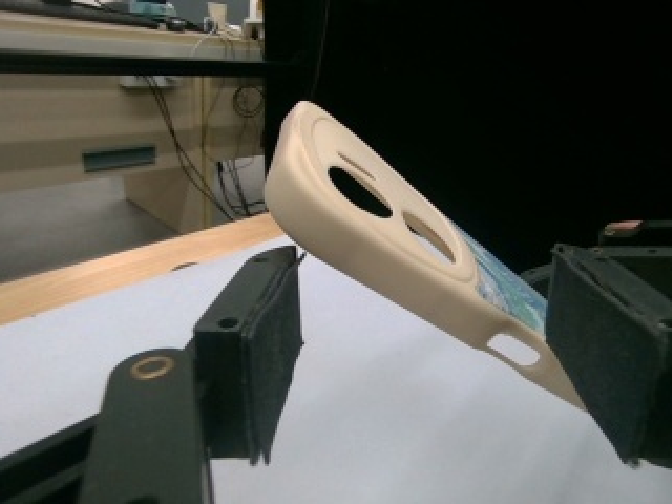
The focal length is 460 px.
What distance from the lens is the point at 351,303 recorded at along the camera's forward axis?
437mm

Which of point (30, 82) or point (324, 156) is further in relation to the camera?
point (30, 82)

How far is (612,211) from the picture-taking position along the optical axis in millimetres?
1049

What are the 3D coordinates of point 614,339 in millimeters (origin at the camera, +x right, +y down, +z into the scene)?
(45, 14, 69)

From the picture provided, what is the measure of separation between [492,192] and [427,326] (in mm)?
980

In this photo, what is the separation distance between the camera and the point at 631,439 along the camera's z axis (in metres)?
0.065

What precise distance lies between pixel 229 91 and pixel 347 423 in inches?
59.89

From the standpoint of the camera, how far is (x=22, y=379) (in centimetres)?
31.8

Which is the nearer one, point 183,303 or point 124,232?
point 183,303

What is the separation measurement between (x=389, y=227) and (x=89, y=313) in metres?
0.356

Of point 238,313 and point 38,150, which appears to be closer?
point 238,313

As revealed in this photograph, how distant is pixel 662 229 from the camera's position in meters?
0.200

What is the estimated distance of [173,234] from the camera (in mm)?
1835

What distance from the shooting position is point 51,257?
161.3 centimetres

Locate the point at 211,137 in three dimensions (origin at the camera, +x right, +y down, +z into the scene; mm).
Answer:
(-433, -402, 1640)

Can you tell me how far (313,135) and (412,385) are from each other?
0.892ft

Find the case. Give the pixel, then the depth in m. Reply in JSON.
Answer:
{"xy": [393, 246], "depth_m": 0.094}

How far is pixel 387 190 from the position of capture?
126mm
